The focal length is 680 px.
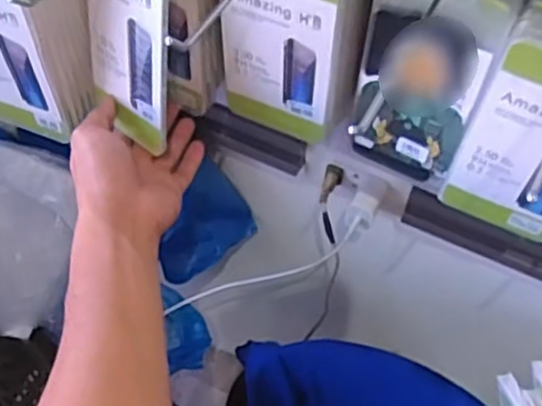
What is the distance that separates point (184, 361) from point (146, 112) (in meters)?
0.393

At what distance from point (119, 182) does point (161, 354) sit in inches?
5.18

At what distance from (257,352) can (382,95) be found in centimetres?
33.3

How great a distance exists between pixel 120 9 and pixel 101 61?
0.202 ft

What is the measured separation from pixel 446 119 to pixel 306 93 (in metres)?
0.105

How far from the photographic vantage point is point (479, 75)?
464 mm

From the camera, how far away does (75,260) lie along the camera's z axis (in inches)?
18.04

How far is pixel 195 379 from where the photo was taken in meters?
1.454

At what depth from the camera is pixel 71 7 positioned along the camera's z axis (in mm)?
539

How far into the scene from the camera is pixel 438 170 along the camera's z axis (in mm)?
547

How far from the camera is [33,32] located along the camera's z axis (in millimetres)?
497

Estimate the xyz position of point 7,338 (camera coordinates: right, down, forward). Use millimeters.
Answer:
(-351, 179, 857)

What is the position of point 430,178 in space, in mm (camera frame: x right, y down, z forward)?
(125, -16, 561)

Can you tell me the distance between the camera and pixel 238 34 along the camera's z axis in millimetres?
521

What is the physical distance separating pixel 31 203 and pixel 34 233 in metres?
0.031

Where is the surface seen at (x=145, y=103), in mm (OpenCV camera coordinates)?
(-100, -74, 540)

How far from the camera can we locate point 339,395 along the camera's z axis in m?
0.745

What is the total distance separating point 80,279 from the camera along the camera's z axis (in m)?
0.444
